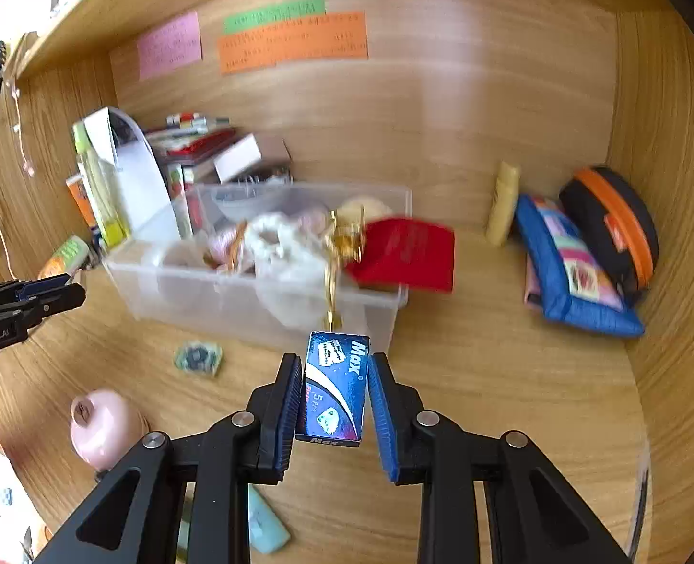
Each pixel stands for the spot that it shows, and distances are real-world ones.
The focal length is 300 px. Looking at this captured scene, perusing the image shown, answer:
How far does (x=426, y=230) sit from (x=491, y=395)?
12.8 centimetres

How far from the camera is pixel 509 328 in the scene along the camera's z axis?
0.23 metres

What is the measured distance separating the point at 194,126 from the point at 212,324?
0.901ft

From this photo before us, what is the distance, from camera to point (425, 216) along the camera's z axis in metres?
0.39

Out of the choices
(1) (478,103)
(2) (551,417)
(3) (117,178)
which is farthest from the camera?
(3) (117,178)

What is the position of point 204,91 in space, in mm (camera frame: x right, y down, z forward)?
(-206, -286, 337)

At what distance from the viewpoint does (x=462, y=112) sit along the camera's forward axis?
0.29m

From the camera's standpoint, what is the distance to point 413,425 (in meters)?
0.07

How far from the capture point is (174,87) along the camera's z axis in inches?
13.23

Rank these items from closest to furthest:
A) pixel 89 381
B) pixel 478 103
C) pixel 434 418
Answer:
1. pixel 434 418
2. pixel 89 381
3. pixel 478 103

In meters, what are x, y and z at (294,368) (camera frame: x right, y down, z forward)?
(-0.018, 0.030, 0.101)

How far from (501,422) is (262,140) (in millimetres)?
375

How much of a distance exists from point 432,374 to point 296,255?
12.8 cm

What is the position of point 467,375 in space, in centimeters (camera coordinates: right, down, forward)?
(9.1, 6.9, 20.1)

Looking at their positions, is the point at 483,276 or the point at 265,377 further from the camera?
the point at 483,276

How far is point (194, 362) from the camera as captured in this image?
202mm

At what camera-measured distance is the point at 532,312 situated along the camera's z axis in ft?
0.81

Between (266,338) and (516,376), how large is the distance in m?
0.20

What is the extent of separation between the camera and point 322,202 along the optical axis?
0.30 m

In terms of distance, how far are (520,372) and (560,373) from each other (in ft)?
0.14

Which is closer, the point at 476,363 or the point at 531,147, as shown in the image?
the point at 476,363

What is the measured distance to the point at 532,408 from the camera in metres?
0.17
